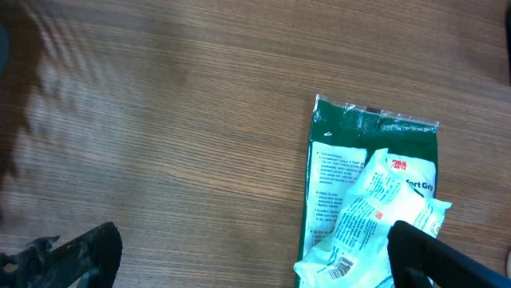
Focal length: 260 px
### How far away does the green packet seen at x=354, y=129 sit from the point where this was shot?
Close to 249 mm.

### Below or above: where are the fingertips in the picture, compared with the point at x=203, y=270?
In the picture, the fingertips are above the point at x=203, y=270.

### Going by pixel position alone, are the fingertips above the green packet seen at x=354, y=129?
Nope.

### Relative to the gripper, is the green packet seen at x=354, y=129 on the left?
Nope

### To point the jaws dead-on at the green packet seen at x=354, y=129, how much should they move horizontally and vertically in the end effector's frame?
It's 94 mm right and 24 mm down in the gripper's frame.

